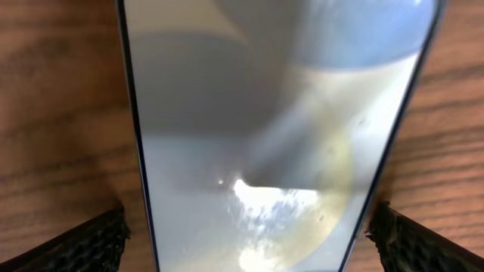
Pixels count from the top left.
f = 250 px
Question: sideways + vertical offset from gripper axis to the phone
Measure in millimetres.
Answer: Right by 10 millimeters, then up by 56 millimeters.

